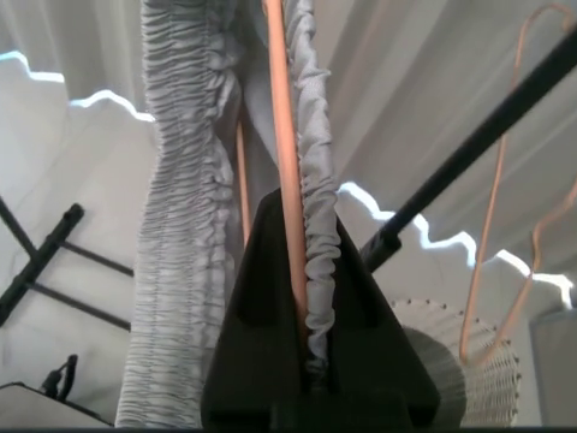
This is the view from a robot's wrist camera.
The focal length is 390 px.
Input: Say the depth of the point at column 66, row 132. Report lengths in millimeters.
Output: about 1296 mm
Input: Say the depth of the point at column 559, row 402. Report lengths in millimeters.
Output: about 1217 mm
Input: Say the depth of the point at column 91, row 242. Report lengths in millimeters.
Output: about 1131 mm
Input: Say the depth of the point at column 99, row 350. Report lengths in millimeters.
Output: about 987 mm
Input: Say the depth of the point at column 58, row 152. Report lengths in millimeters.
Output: about 1252 mm
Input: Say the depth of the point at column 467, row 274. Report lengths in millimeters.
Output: about 1427 mm
